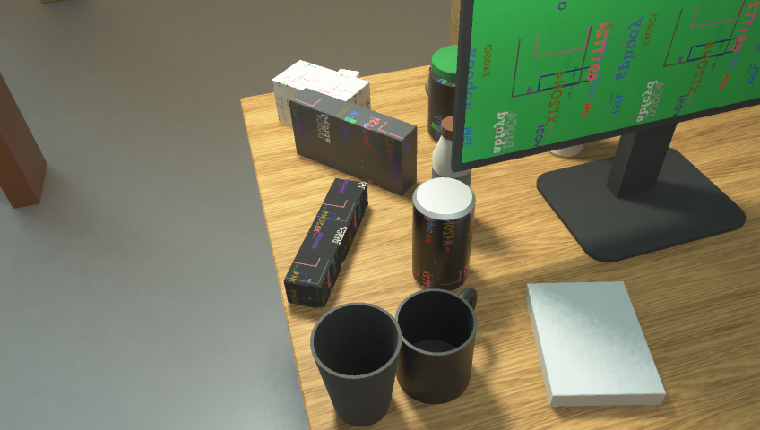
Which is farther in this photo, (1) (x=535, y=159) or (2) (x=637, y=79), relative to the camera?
(1) (x=535, y=159)

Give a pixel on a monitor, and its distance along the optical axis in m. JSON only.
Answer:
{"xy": [605, 91], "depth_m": 0.653}

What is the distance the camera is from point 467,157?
65.6cm

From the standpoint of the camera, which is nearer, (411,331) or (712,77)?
(411,331)

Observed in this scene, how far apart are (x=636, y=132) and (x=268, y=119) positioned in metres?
0.541

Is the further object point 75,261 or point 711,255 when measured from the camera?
point 75,261

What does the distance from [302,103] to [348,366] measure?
381 millimetres

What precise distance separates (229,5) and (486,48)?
2.896m

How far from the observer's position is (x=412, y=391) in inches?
23.58

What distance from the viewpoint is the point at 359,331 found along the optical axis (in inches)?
22.99

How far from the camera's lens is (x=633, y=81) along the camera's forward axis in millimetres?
654

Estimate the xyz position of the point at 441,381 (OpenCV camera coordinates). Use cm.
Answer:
(5.7, 15.5, 57.3)

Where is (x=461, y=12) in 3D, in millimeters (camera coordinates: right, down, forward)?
(72, -180, 546)

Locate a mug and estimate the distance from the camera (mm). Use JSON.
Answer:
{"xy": [437, 332], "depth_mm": 643}

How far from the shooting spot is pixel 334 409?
1.971 feet

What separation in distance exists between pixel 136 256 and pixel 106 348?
337mm

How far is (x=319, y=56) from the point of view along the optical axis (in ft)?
9.037

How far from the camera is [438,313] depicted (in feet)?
2.035

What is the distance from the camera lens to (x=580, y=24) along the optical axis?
586 mm
